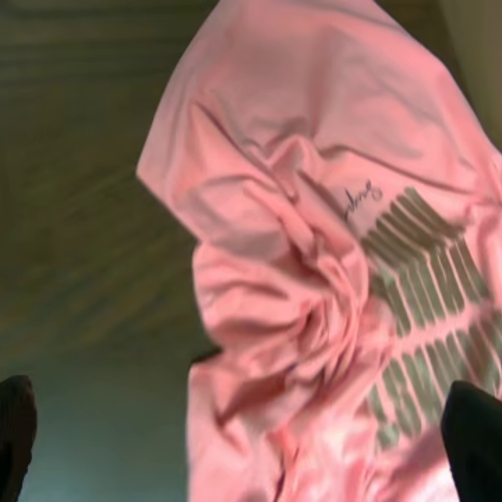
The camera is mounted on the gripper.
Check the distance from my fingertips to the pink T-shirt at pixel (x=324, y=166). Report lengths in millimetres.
299 mm.
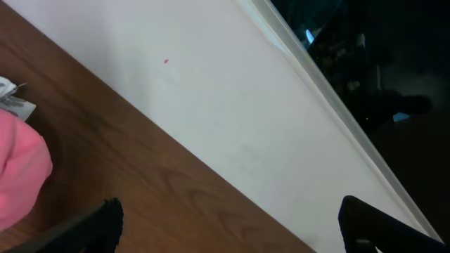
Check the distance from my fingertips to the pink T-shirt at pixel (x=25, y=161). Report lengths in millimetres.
293 mm.
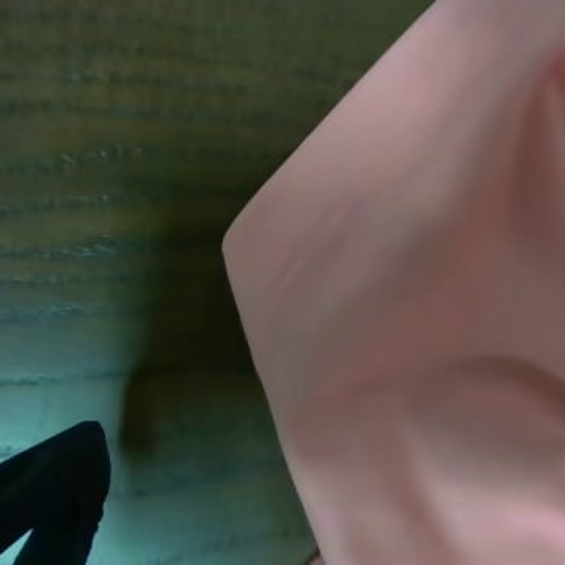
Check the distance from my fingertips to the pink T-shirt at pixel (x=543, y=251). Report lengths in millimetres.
64 mm.
